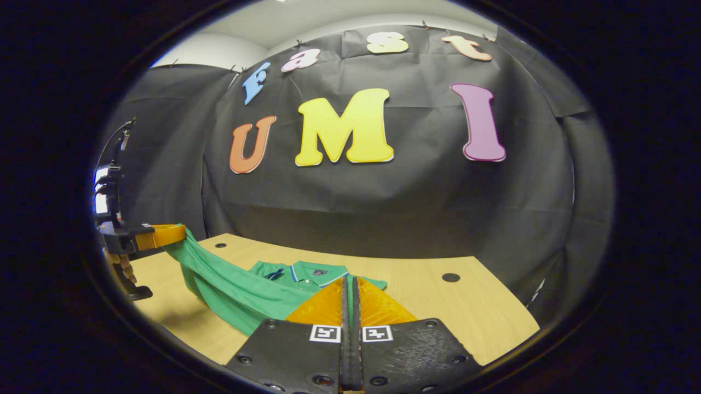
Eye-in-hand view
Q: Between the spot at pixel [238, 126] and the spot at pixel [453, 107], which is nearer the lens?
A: spot at pixel [453, 107]
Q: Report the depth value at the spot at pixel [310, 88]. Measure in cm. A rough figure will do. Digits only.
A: 60
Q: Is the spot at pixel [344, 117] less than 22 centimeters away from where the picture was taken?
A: Nope.
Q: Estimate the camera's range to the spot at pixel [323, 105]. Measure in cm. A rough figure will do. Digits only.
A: 57
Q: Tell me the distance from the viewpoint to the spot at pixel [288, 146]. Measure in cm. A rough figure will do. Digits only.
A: 62
